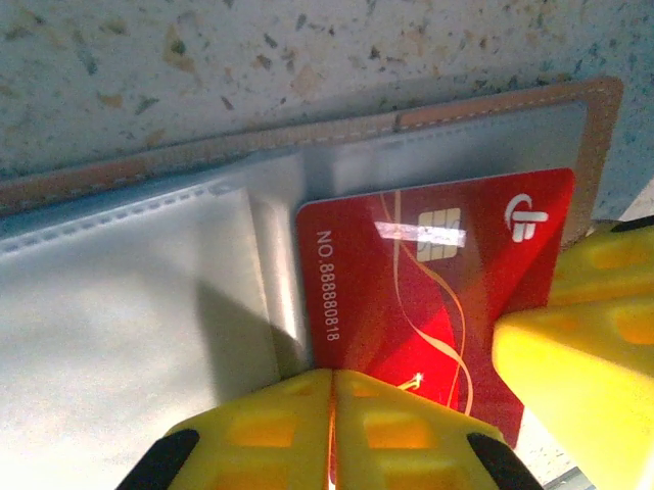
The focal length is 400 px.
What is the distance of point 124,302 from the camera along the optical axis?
58mm

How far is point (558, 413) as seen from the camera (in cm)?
7.8

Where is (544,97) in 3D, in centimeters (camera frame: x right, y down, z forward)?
(4.5, -3.1, 8.2)

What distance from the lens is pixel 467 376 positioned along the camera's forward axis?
95mm

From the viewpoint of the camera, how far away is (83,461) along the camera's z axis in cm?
6.8

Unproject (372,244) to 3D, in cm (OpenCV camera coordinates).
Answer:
(0.8, 0.0, 7.4)

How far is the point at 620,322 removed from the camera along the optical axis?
2.92 inches

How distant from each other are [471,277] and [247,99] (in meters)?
0.06

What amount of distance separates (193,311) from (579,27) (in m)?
0.10

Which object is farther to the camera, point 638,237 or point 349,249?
point 638,237

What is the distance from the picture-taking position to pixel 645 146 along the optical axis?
0.11 m

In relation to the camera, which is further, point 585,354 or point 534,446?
point 534,446

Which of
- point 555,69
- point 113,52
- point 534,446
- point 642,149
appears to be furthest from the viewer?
point 534,446

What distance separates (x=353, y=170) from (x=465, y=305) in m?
0.04

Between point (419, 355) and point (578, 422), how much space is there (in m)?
0.03

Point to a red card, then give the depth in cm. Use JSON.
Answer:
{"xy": [410, 305], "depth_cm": 8.2}

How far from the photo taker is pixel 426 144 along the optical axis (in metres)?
0.07

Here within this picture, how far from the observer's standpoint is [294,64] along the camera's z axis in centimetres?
6.5
